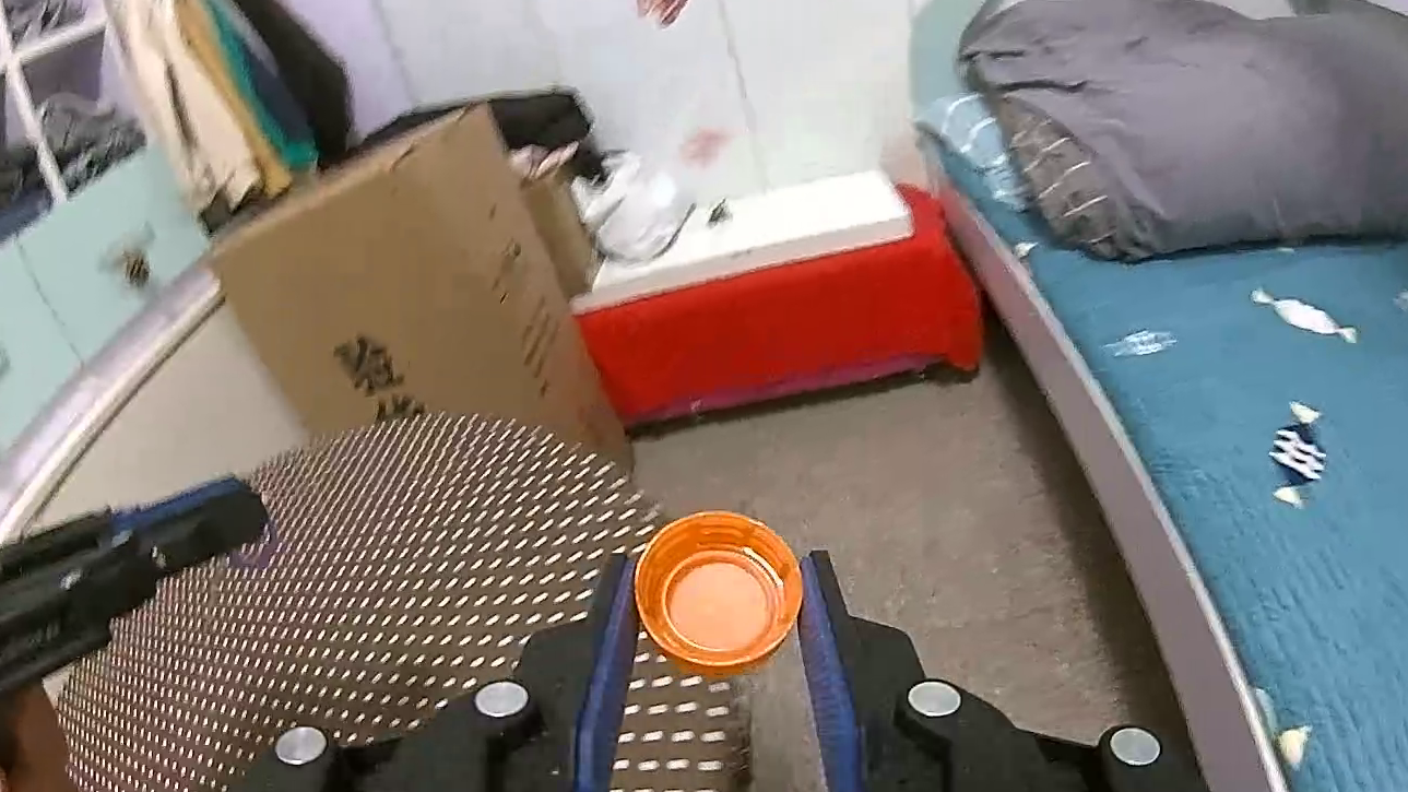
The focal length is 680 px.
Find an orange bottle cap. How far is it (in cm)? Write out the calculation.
Pixel: (717, 592)
Opposite edges: (652, 543), (784, 641)
Size in pixels = √((784 - 652)² + (641 - 543)²) = 164 px
True size ≈ 3.0 cm
Depth = focal length · true size / size in pixels = 680 · 3.0 / 164 = 12.4 cm
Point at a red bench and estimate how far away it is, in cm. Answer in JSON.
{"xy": [780, 322], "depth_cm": 131.8}
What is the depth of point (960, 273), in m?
1.239
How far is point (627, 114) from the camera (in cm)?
141.3
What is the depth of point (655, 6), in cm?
126.1
